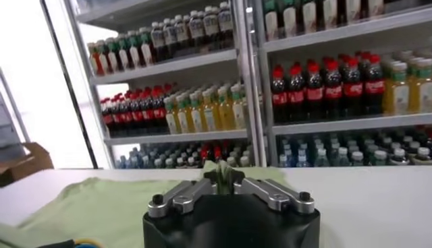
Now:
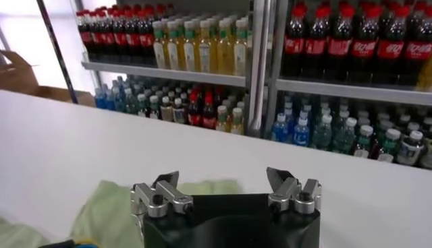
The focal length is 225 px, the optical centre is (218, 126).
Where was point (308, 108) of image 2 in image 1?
[305, 146]
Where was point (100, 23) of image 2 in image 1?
[120, 106]
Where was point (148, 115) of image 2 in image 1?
hidden
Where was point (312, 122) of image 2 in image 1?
[311, 158]
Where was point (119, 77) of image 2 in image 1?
[134, 148]
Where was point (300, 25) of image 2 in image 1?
[281, 83]
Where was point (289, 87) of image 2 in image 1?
[284, 131]
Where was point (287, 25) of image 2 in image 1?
[271, 84]
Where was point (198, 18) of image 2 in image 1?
[200, 90]
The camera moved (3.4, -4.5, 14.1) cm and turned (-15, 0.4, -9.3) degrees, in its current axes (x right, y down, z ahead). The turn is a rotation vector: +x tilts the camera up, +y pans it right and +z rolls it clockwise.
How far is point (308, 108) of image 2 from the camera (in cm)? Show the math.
Same point in image 1: (305, 146)
Lens distortion: small
With the camera's turn undone = (305, 146) rotated by (15, -0.4, 9.3) degrees = (304, 101)
Shift in y = 101 - 108 = -7 px, too small to triangulate
Depth ≈ 93.6 cm
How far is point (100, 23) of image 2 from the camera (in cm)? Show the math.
Same point in image 1: (120, 106)
Lens distortion: small
With the camera's turn undone = (120, 106) rotated by (15, -0.4, 9.3) degrees = (121, 26)
Shift in x = 121 - 100 = 21 px
Pixels from centre = 121 - 218 = -97 px
Depth = (focal length × move right - pixels from centre × move ahead) / shift = (225 × 3.4 - (-97) × 14.1) / 21 = (765 - (-1367.7)) / 21 = 2132.7 / 21 = 101.6 cm
